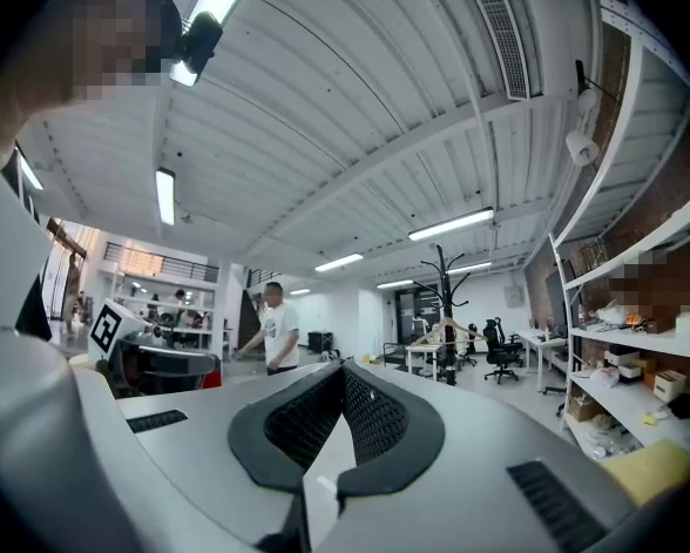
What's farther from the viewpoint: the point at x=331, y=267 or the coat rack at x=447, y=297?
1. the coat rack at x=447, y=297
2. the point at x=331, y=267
2.
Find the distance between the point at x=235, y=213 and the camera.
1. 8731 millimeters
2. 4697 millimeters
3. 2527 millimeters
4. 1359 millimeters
3.
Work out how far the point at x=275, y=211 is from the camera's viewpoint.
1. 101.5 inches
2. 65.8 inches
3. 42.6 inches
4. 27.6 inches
1.
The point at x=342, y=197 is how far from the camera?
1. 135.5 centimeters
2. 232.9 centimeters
2.
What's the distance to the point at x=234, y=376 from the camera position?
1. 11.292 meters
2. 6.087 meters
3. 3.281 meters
3.
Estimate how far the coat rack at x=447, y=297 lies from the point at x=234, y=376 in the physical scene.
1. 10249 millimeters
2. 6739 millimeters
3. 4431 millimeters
3.
